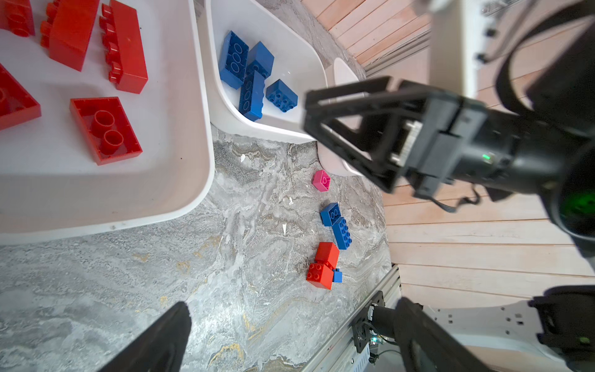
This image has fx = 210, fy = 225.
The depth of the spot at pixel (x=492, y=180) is 0.17 meters.
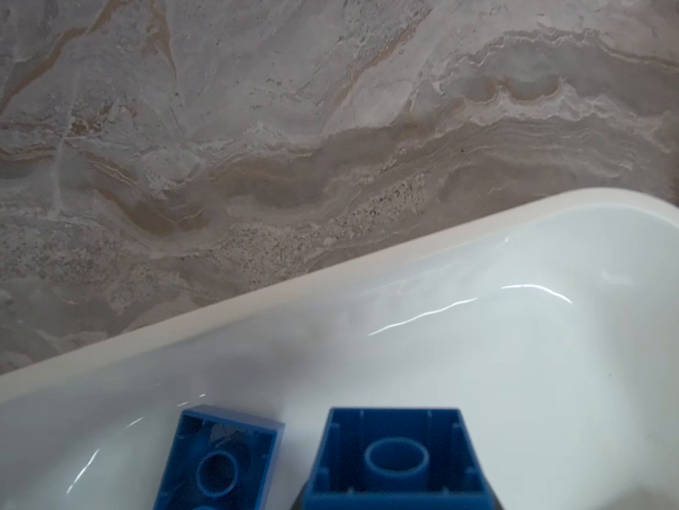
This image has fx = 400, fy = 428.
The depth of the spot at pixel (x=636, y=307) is 0.13 meters.
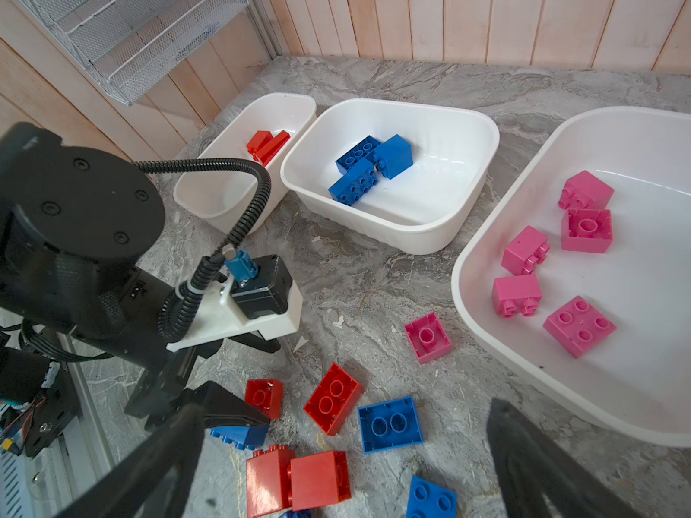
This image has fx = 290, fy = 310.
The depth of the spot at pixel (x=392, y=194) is 0.38 meters.
